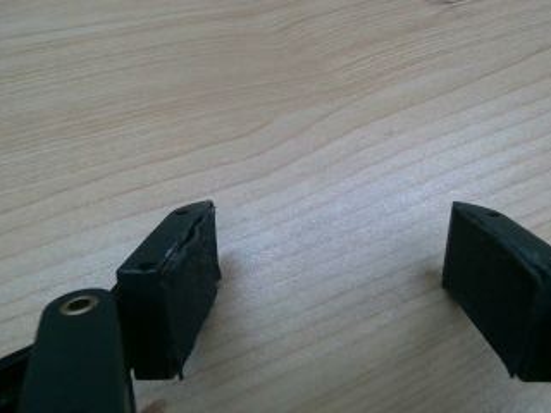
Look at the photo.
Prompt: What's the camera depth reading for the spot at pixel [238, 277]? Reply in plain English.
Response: I'd estimate 10.7 cm.

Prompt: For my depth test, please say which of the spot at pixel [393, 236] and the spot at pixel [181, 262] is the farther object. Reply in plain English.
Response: It would be the spot at pixel [393, 236].

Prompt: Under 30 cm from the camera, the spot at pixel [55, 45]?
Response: Yes

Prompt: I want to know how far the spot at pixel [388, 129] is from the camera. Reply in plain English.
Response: About 13.2 cm from the camera.

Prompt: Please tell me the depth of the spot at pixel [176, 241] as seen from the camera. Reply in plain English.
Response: The camera is 7.7 cm from the spot at pixel [176, 241].

